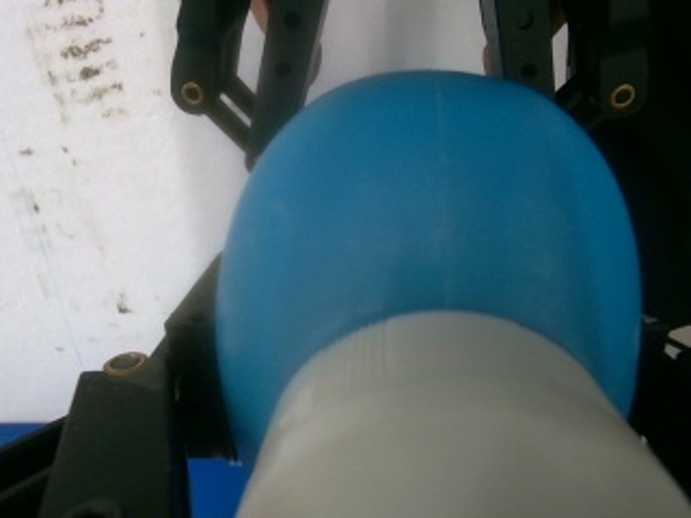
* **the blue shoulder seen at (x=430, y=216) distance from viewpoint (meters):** 0.076
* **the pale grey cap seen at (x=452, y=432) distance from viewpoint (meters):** 0.053
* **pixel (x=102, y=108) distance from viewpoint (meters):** 0.249
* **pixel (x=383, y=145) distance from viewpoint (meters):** 0.081
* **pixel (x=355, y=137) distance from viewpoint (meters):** 0.083
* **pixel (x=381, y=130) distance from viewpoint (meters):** 0.082
